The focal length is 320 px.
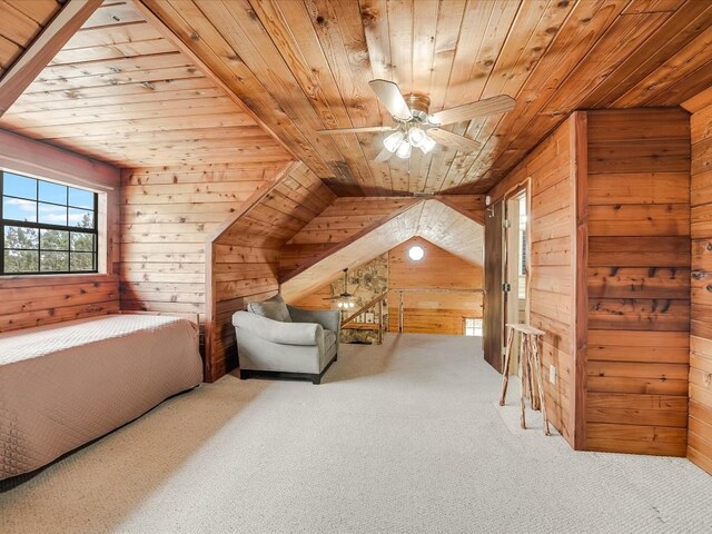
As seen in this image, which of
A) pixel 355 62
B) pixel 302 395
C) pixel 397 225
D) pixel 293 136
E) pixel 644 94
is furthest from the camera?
pixel 397 225

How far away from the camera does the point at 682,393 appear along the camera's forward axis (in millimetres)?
1960

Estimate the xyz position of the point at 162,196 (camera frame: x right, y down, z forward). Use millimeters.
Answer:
(-2007, -735, 3332)

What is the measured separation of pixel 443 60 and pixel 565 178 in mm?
1277

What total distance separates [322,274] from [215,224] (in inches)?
106

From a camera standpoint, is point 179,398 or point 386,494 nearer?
point 386,494

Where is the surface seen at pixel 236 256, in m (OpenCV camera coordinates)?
(-1.36, -0.12, 3.64)

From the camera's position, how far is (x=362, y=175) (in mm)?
3418

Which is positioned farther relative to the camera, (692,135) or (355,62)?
(692,135)

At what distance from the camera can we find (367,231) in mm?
4441

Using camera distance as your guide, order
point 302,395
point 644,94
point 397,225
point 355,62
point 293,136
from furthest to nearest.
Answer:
1. point 397,225
2. point 302,395
3. point 293,136
4. point 644,94
5. point 355,62

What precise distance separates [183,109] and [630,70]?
2.60 meters

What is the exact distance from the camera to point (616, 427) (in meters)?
2.03

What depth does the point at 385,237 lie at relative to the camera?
5777 millimetres

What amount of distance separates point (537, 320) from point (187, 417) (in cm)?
288

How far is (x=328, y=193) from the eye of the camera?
163 inches

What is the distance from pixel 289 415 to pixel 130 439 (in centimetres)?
107

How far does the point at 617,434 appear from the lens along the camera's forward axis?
6.66 feet

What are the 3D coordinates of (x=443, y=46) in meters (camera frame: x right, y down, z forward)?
(0.38, -0.96, 1.39)

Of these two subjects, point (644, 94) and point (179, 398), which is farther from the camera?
point (179, 398)

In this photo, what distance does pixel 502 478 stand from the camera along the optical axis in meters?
1.78

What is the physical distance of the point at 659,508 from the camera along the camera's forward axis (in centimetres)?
157

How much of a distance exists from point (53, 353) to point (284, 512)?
1634 mm
